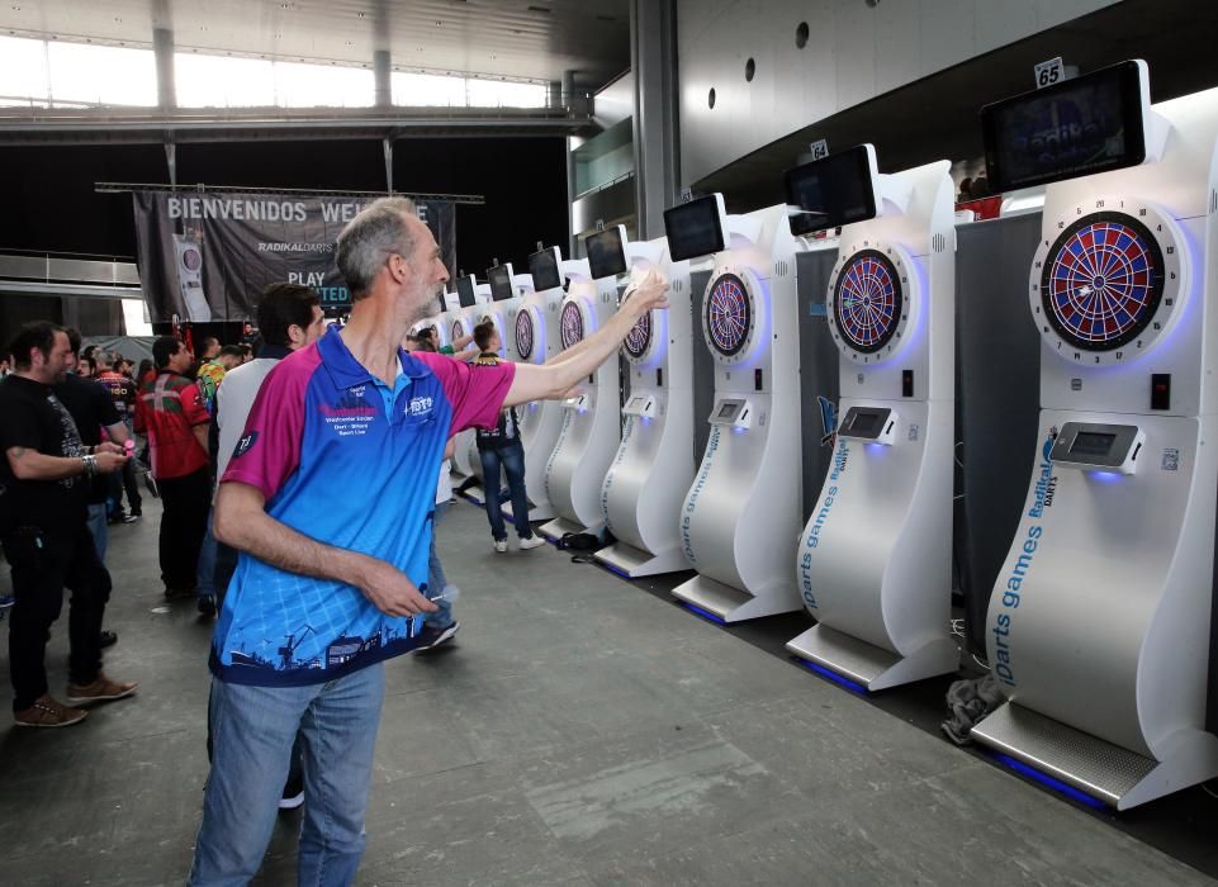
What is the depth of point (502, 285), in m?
8.312
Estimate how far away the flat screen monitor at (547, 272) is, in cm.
713.5
